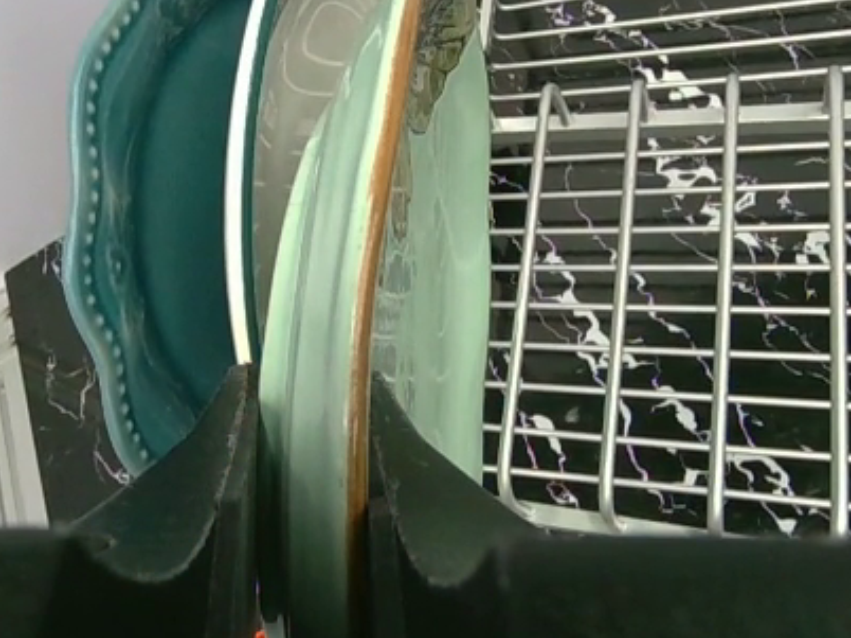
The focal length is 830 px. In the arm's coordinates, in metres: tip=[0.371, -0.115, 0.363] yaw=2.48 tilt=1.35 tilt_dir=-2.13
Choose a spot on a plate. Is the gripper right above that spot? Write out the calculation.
Plate: pixel (142, 274)
Spot straight below the gripper: (586, 595)
Error right in the picture: about -0.053 m
Error up in the picture: about 0.041 m
Picture right, in the arm's axes = (cos(yaw), sin(yaw)) = (cos(2.48), sin(2.48)) = (-0.789, 0.614)
Picture up, in the arm's axes = (-sin(yaw), cos(yaw)) = (-0.614, -0.789)
Move = error right * picture right + error up * picture up = -0.053 * (-0.789, 0.614) + 0.041 * (-0.614, -0.789) = (0.017, -0.065) m
Target = tip + move = (0.371, -0.115) + (0.017, -0.065) = (0.388, -0.180) m
Distance to move = sqrt(0.017^2 + (-0.065)^2) = 0.067 m
Lined up (within 0.02 m)? 0.067 >= 0.02, so no
